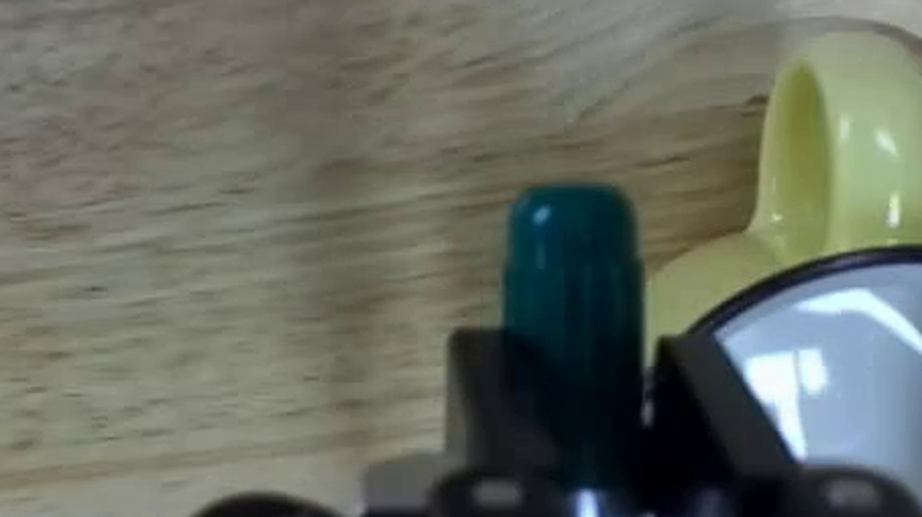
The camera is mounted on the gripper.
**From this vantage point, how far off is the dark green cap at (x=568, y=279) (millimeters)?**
170

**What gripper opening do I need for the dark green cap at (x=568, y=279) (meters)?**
0.014

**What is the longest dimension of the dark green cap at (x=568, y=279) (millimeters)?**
35

